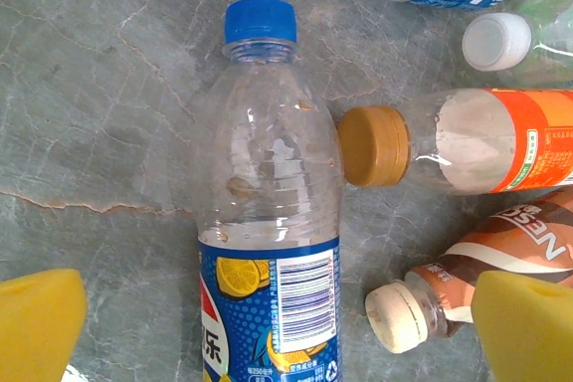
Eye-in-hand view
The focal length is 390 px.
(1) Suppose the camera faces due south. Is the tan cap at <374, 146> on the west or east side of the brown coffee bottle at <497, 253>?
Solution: east
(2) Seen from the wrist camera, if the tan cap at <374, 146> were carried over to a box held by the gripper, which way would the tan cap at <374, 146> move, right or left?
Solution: left
